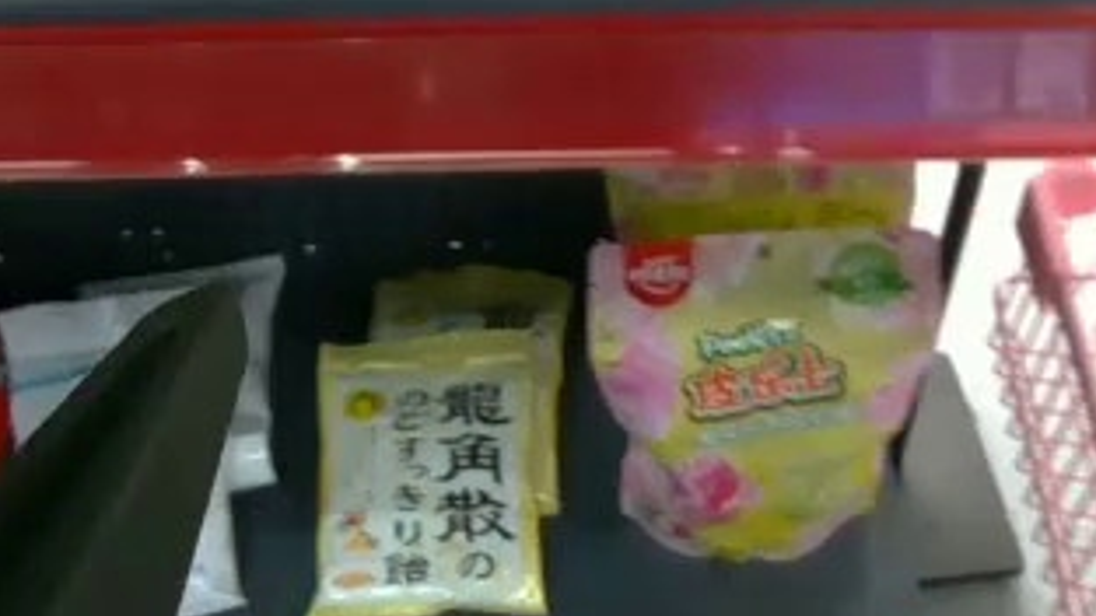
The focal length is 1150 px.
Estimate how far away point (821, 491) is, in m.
0.644
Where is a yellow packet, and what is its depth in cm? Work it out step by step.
Location: (428, 537)
Endpoints: (324, 486), (531, 477)
Apparent size = √((531 - 324)² + (486 - 477)²) = 207 px
Actual size ≈ 12.2 cm
Distance = focal length × actual size / apparent size = 1150 × 12.2 / 207 = 67.8 cm
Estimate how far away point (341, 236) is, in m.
0.782
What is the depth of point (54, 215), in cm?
77.2
